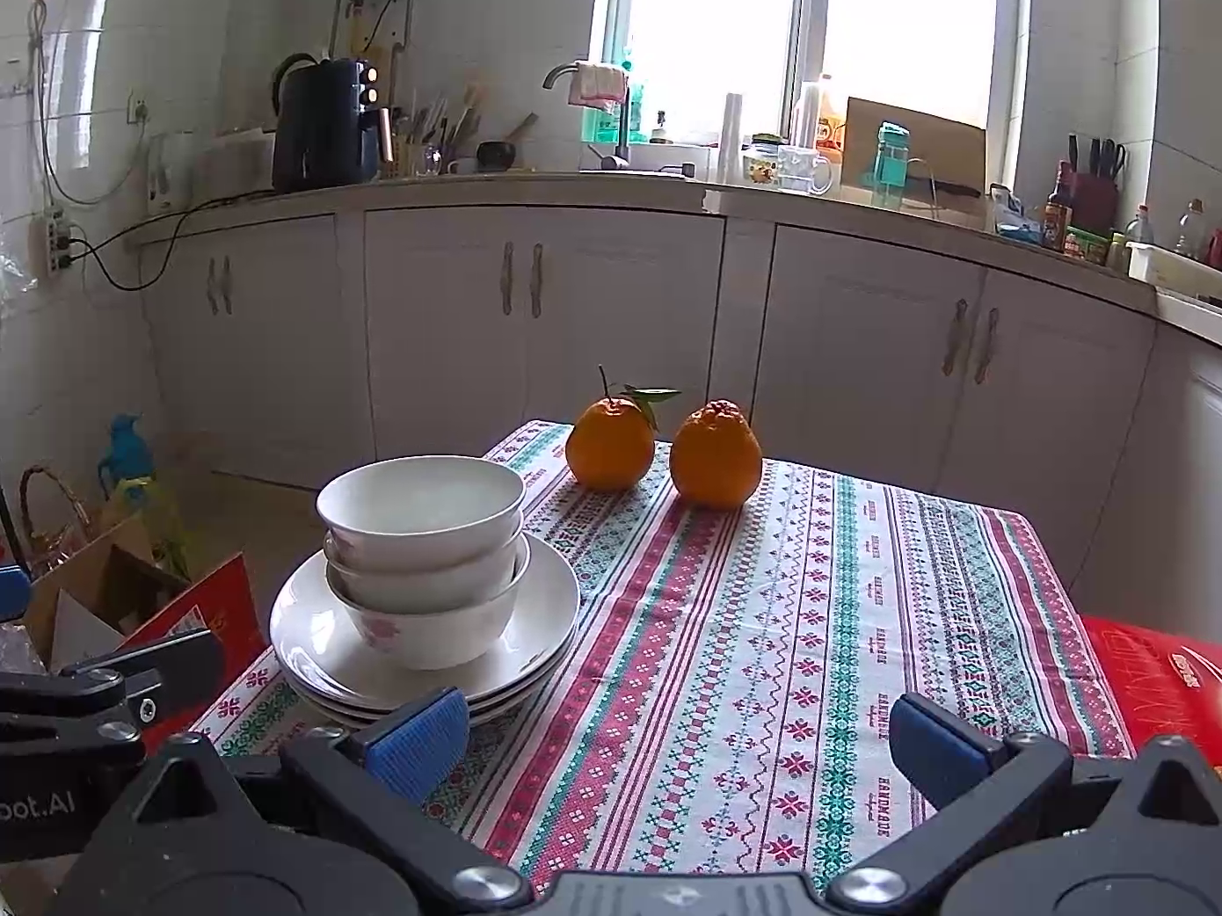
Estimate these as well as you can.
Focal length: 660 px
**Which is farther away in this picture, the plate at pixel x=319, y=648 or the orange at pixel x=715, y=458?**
orange

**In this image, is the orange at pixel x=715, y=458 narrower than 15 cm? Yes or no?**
Yes.

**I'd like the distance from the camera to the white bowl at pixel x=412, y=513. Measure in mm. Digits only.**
355

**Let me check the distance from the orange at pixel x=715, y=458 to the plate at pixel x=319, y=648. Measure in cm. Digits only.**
34.3

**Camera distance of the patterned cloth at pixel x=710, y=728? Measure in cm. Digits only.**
35.5

